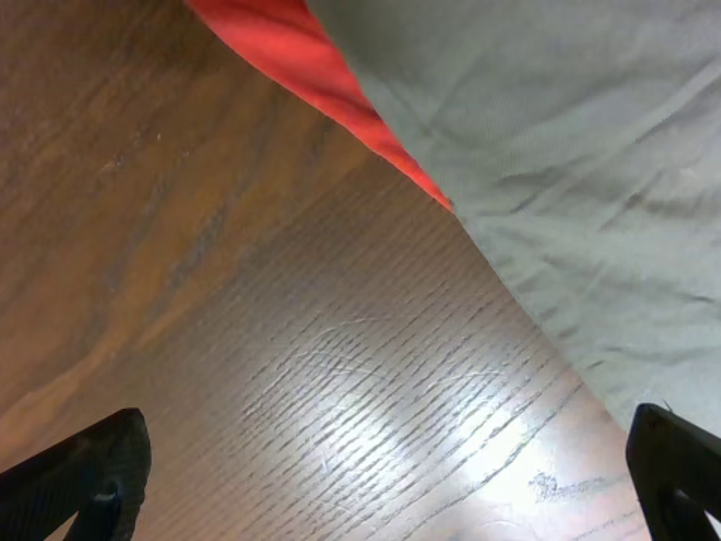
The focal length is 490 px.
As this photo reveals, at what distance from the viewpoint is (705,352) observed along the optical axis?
219 millimetres

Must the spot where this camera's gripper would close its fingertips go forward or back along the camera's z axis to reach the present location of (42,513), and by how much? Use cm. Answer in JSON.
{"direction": "back", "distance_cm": 2.3}

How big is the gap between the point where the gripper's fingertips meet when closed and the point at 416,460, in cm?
16.0

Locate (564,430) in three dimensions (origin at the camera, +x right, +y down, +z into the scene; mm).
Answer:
(102, 80, 239)

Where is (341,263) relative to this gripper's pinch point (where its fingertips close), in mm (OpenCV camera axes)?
(-13, -37, 120)

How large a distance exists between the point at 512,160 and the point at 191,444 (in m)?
0.195

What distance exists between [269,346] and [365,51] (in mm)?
131

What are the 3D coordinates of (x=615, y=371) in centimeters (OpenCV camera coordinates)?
(12.2, 4.8, 22.6)

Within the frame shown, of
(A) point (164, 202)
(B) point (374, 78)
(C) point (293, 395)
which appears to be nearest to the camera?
(B) point (374, 78)

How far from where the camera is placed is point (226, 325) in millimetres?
221

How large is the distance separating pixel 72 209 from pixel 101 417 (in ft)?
0.316

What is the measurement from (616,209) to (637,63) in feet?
0.186

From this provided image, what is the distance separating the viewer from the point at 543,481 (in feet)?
0.806

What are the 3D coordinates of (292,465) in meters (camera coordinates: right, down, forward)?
(-0.033, 0.095, 0.240)

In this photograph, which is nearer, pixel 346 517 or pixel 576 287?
pixel 576 287

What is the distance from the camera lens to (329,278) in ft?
0.711

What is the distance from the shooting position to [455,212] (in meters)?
0.203

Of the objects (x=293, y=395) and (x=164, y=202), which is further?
(x=293, y=395)

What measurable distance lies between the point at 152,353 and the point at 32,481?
16.1 cm

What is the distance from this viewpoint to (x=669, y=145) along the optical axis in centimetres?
18.8

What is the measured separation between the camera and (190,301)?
218 mm

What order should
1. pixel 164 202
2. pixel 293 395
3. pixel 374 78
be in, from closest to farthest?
pixel 374 78 < pixel 164 202 < pixel 293 395

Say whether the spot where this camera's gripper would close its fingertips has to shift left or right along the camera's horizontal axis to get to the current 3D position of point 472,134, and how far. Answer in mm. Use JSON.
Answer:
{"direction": "right", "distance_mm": 39}

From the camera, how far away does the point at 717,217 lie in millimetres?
198

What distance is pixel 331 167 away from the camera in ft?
0.672

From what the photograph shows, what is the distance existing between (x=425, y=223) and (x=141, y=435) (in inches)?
5.67

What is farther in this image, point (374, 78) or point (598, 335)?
point (598, 335)
